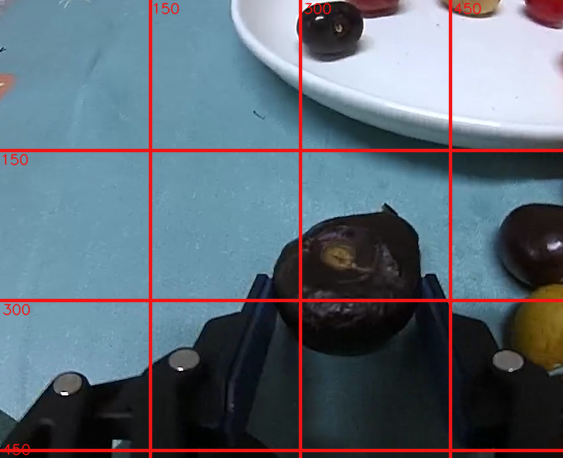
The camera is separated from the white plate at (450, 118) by 12cm.
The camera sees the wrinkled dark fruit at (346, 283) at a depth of 11cm.
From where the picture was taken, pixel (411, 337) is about 12cm away.
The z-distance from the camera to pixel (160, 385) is 8cm.
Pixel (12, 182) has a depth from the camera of 18cm.
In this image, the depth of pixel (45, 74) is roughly 24cm.
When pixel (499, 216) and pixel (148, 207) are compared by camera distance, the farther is pixel (148, 207).
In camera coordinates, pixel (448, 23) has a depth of 20cm.
